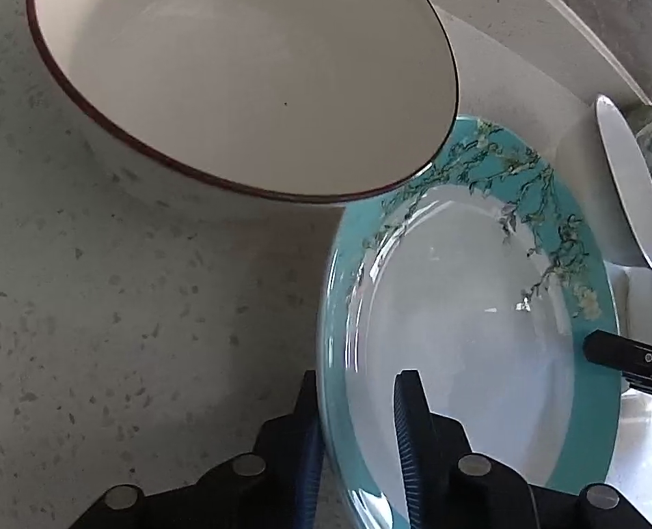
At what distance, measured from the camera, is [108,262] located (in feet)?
0.387

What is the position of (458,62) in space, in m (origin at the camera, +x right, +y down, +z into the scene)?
(0.087, -0.140, 0.257)

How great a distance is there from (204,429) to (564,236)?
0.220 metres

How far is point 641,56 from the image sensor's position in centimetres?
32.4

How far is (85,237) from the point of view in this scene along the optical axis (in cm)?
11.5

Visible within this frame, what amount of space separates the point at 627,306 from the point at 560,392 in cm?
19.0

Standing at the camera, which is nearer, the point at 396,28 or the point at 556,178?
the point at 396,28

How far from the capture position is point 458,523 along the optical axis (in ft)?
0.207

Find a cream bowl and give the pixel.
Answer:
(245,39)

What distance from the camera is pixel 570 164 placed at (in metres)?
0.232

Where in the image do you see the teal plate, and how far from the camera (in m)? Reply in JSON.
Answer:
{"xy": [470, 332], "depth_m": 0.189}

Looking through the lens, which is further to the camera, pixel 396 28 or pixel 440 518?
pixel 396 28

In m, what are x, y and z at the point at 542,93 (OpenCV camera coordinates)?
(0.196, -0.163, 0.333)

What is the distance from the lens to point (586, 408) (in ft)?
0.687

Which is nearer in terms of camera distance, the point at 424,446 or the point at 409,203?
the point at 424,446

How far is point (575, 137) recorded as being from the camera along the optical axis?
0.230 m

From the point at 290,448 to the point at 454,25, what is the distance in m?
0.307

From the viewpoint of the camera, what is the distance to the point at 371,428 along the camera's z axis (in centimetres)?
13.7

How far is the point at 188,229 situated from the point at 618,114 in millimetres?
331
